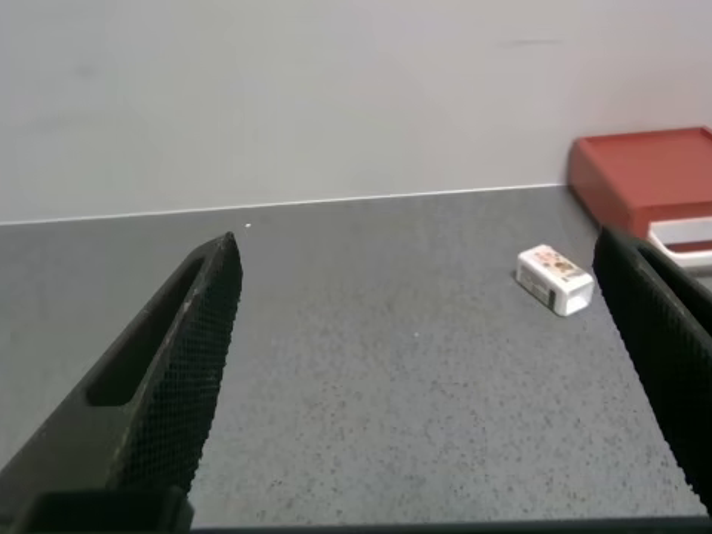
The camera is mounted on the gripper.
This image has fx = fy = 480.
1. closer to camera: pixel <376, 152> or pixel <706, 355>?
pixel <706, 355>
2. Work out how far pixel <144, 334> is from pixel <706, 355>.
9.7 cm
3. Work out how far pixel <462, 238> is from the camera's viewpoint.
65.9 cm
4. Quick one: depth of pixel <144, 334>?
8.7 cm
